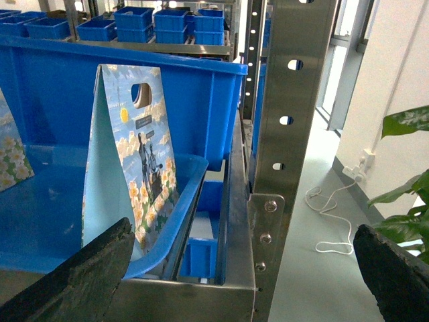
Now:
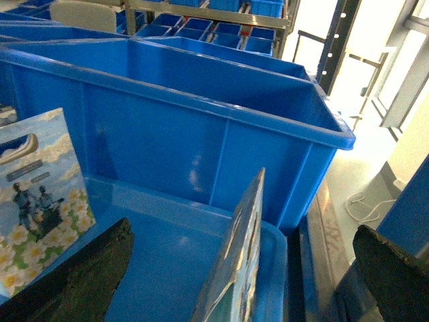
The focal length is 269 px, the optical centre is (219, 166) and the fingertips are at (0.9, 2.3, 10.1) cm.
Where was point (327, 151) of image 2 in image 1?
[229, 80]
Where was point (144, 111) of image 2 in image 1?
[74, 70]
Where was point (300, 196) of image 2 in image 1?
[218, 126]
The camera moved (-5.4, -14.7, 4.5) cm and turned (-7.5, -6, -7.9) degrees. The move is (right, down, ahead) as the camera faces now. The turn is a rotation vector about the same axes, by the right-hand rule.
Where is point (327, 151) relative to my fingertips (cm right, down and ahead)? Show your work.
Same point in image 1: (229, 80)
Lens distortion: small
With the camera's turn undone = (229, 80) rotated by (7.5, 6, 7.9) degrees = (274, 42)
Shift in y = 42 − 151 = -109 px
Pixels from centre = 42 − 166 = -124 px
Depth = (focal length × move down − pixels from centre × move ahead) ÷ shift = (269 × (-14.7) − (-124) × 4.5) ÷ (-109) = (-3954.3 − (-558)) ÷ (-109) = -3396.3 ÷ (-109) = 31.2 cm
Right of the camera = (x − centre x) × depth ÷ focal length = (327 − 219) × 31.2 ÷ 269 = 12.5 cm
Down from the camera = (y − centre y) × depth ÷ focal length = (151 − 166) × 31.2 ÷ 269 = -1.7 cm
From the fingertips = (right, down, depth) − fingertips = (12.5, -1.7, 31.2) − (0.9, 2.3, 10.1) = (11.6, -4.0, 21.1) cm
Between the fingers? no
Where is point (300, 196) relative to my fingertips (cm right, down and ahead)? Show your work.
Same point in image 1: (218, 126)
Lens distortion: small
With the camera's turn undone = (218, 126) rotated by (7.5, 6, 7.9) degrees = (255, 91)
Shift in y = 91 − 196 = -105 px
Pixels from centre = 91 − 166 = -75 px
Depth = (focal length × move down − pixels from centre × move ahead) ÷ shift = (269 × (-14.7) − (-75) × 4.5) ÷ (-105) = (-3954.3 − (-337.5)) ÷ (-105) = -3616.8 ÷ (-105) = 34.4 cm
Right of the camera = (x − centre x) × depth ÷ focal length = (300 − 219) × 34.4 ÷ 269 = 10.4 cm
Down from the camera = (y − centre y) × depth ÷ focal length = (196 − 166) × 34.4 ÷ 269 = 3.8 cm
From the fingertips = (right, down, depth) − fingertips = (10.4, 3.8, 34.4) − (0.9, 2.3, 10.1) = (9.5, 1.5, 24.3) cm
Between the fingers? no
